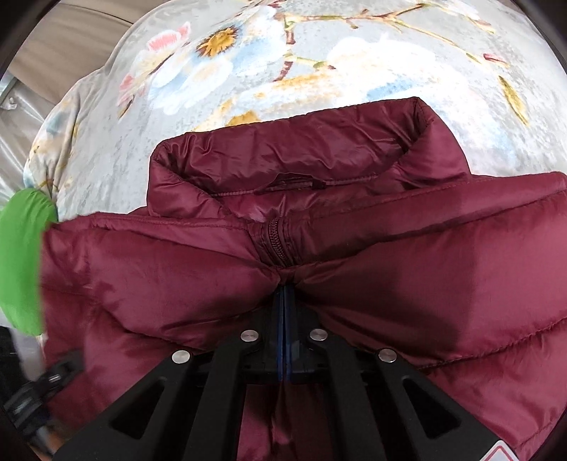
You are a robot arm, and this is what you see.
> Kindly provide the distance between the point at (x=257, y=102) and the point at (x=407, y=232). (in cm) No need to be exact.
16 cm
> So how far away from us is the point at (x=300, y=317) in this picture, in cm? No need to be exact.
8 cm
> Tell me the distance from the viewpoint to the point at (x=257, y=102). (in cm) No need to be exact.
16 cm
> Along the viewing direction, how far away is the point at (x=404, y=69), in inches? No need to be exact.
5 in
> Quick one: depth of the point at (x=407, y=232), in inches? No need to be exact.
3 in
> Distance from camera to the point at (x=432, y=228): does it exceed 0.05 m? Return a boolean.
true
